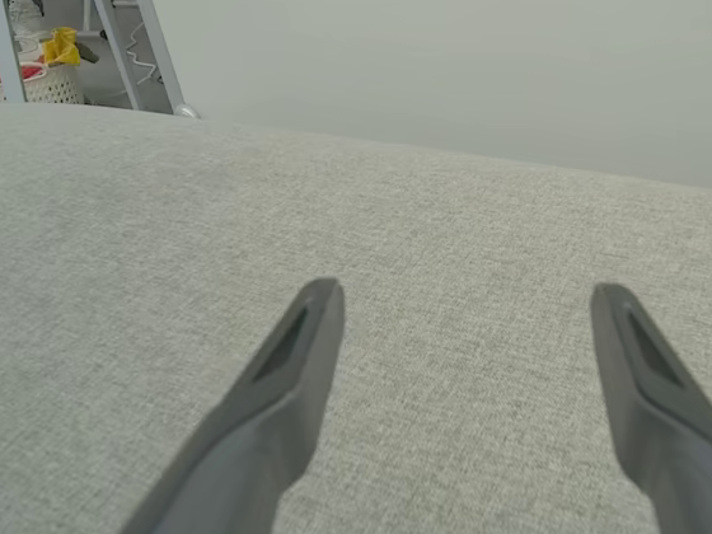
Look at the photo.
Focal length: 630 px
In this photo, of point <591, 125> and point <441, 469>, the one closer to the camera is point <441, 469>.
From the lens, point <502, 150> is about 22.2 inches away.
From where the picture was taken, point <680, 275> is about 8.4 inches away.
